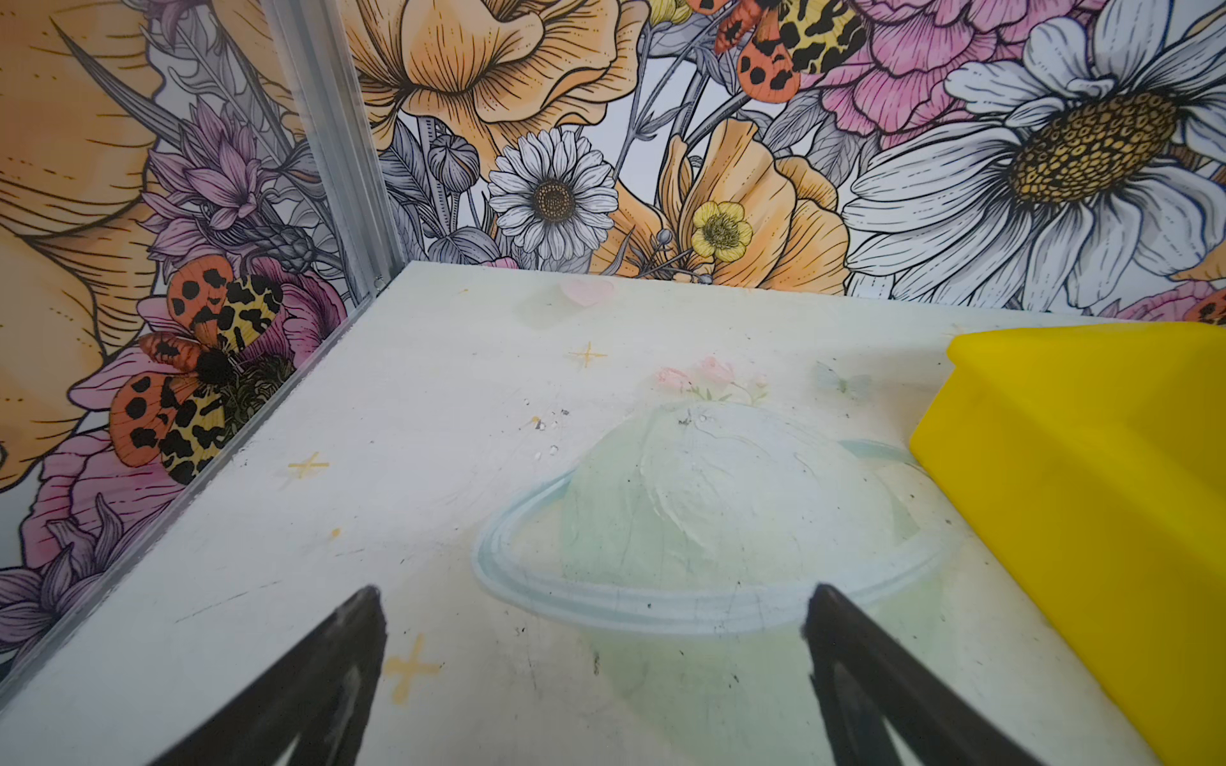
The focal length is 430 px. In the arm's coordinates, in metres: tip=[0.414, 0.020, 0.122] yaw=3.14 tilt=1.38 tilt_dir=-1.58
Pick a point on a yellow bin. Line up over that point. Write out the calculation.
Yellow bin: at (1070, 437)
Going straight down, the gripper lands at: (590, 763)
Gap right in the picture ≈ 0.207 m
Gap up in the picture ≈ 0.085 m
Picture right, in the arm's axes = (cos(yaw), sin(yaw)) = (cos(3.14), sin(3.14)) = (-1.000, 0.002)
Picture up, in the arm's axes = (-sin(yaw), cos(yaw)) = (-0.002, -1.000)
Move = gap right × picture right + gap up × picture up = 0.207 × (-1.000, 0.002) + 0.085 × (-0.002, -1.000) = (-0.207, -0.085) m
Goal = tip + move = (0.414, 0.020) + (-0.207, -0.085) = (0.207, -0.065) m
Length of the move = √((-0.207)² + (-0.085)²) = 0.224 m
Lined up before the move (within 0.02 m)? 0.224 ≥ 0.02, so no
